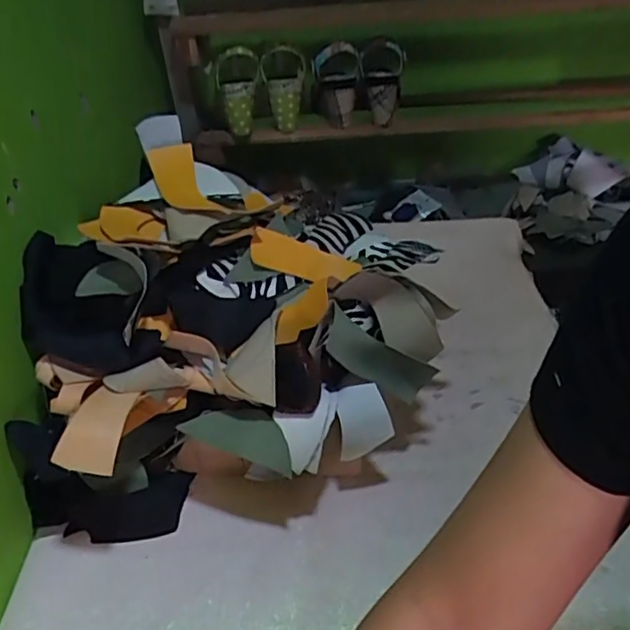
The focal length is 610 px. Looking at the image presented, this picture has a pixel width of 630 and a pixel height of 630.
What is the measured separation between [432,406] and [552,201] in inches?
30.57

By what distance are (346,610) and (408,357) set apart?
23.1cm

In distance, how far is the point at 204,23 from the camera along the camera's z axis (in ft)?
3.372

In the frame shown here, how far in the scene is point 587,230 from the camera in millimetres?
1242

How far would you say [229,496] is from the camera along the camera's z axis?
2.057 ft

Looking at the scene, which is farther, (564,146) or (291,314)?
(564,146)

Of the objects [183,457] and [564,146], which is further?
[564,146]

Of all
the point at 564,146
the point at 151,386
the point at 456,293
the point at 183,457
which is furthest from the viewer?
the point at 564,146

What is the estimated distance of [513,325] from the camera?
2.727 ft

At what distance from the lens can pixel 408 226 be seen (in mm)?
1007

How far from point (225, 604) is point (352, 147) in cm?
110.9

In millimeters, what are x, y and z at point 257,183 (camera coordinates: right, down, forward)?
(-127, -291, 1348)

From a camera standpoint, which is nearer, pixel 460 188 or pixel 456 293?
pixel 456 293

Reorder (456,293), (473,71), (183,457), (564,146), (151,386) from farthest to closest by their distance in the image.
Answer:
(564,146) → (473,71) → (456,293) → (183,457) → (151,386)

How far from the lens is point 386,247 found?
0.676 meters

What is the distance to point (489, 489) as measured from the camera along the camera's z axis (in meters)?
0.319

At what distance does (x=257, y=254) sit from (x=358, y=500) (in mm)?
267

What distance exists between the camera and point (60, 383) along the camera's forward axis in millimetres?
564

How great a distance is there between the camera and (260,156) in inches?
48.58

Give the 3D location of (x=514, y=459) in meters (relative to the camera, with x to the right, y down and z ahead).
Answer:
(0.101, 0.073, 0.307)

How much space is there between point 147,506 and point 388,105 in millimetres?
811

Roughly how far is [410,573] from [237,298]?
0.338 m

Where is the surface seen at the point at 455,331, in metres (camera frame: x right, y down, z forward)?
(0.188, 0.022, 0.814)
